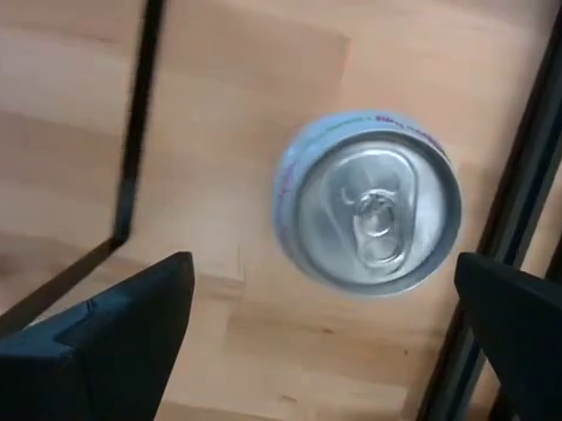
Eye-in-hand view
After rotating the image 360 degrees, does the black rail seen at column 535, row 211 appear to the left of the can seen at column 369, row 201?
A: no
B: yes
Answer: A
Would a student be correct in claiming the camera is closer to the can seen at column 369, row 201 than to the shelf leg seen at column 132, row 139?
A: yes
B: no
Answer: A
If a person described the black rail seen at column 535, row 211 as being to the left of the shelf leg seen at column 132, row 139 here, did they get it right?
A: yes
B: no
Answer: B
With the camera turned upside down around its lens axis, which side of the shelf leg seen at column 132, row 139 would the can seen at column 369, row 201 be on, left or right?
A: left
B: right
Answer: A
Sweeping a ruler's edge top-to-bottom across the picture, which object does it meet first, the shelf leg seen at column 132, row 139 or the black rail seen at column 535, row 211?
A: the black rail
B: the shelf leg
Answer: B
